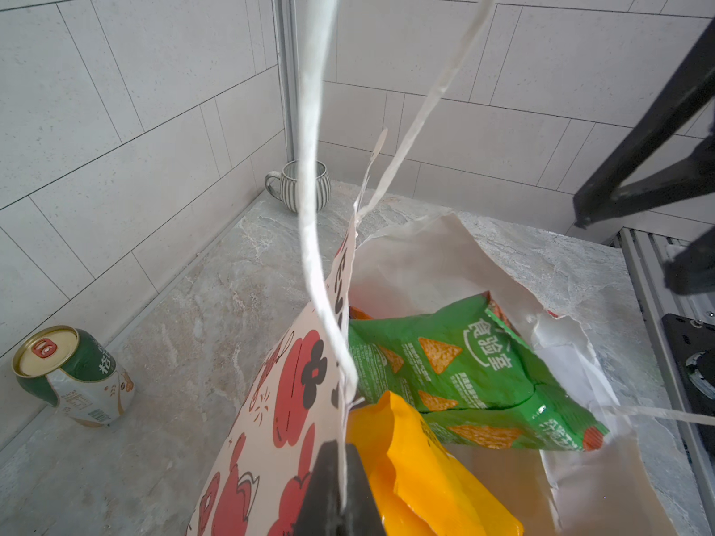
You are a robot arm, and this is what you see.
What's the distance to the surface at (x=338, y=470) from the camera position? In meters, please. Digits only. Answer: 0.071
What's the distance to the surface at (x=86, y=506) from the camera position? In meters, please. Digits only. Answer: 0.270
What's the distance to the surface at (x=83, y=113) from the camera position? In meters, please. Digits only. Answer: 0.327
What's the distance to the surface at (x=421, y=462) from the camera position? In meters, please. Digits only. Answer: 0.151
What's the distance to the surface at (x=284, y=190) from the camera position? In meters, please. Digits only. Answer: 0.609
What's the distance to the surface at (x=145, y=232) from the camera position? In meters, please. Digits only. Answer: 0.435
